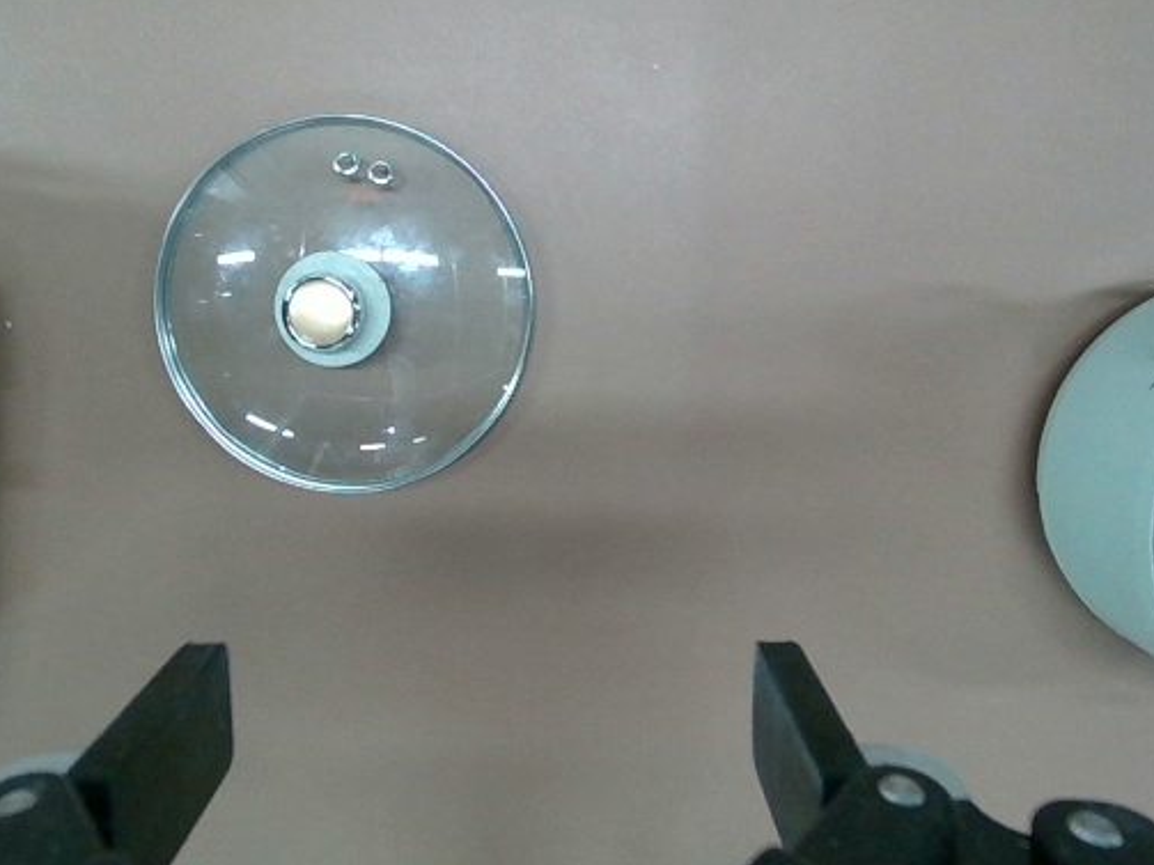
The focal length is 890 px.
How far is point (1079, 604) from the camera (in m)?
0.58
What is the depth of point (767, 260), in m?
0.56
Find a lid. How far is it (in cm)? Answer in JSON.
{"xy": [347, 283], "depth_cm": 51.0}
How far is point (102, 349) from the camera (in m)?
0.56
